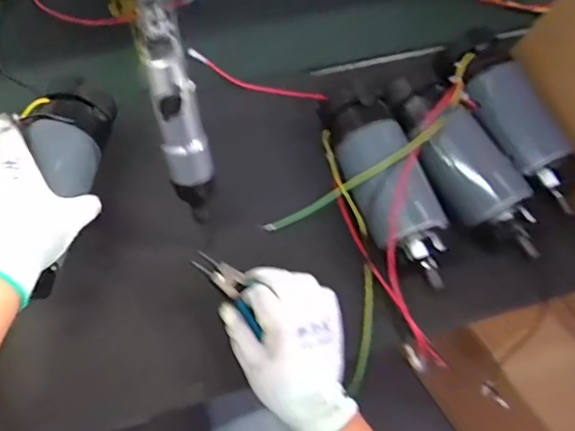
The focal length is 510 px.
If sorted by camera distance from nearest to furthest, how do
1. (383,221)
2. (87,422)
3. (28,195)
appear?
(28,195), (87,422), (383,221)

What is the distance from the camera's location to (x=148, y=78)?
396 millimetres

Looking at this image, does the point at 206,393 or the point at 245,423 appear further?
the point at 245,423

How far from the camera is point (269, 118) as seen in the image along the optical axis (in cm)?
68.0

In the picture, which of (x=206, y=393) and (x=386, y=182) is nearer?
(x=206, y=393)

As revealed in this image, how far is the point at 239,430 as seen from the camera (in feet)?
2.025

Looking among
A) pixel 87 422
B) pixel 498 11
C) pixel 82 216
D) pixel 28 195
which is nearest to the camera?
pixel 28 195

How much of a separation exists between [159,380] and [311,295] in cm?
16.9

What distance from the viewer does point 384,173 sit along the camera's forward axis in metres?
0.562

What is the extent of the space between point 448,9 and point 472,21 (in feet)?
0.146

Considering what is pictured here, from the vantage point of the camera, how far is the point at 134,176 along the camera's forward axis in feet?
1.760

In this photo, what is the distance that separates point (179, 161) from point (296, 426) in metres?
0.263

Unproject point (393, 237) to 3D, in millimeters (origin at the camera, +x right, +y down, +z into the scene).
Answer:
(101, 24, 535)

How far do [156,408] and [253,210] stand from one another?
342 millimetres

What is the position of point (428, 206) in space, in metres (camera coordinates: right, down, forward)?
(0.138, -0.006, 0.558)

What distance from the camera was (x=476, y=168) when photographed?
0.586 metres

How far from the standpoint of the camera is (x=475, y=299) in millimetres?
637

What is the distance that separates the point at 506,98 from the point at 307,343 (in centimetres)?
39.0

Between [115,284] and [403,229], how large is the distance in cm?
29.8

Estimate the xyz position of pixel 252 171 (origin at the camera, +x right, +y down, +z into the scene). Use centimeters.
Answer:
(-5.5, -6.0, 72.0)

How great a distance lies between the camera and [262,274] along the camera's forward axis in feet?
1.638

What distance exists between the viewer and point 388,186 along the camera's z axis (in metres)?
0.560

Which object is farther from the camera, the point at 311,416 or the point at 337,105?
the point at 337,105
